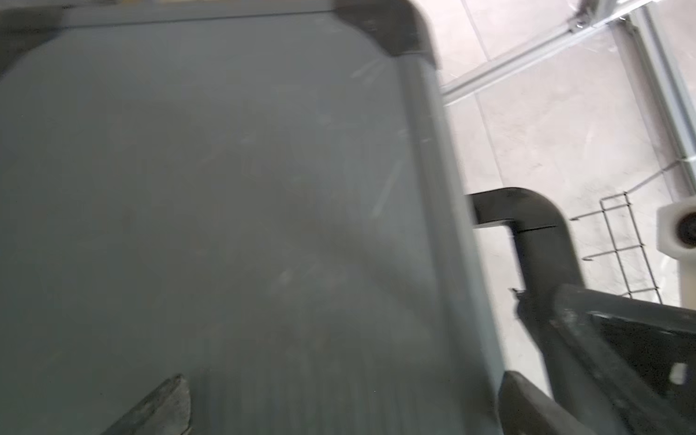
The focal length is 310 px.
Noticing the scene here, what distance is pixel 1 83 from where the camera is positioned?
130mm

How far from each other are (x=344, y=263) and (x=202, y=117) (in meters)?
0.080

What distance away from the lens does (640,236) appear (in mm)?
577

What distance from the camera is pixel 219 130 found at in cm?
12.5

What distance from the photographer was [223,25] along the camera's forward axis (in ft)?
0.460

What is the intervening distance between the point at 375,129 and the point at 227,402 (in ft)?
0.348

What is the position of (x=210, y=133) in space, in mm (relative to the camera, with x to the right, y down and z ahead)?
(-55, -32, 125)

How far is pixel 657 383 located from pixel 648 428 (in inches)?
0.86

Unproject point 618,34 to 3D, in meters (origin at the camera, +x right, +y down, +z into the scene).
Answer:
(0.478, -0.302, 0.563)

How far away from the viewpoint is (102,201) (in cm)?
11.7

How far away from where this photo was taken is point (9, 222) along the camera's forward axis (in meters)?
0.115

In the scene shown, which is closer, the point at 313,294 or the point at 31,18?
the point at 313,294

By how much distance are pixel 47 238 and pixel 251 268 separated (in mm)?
77

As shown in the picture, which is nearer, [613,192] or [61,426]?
[61,426]

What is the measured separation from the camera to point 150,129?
12.5 cm

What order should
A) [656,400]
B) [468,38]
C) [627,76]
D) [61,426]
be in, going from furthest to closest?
[627,76], [468,38], [656,400], [61,426]

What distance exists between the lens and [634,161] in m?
0.575
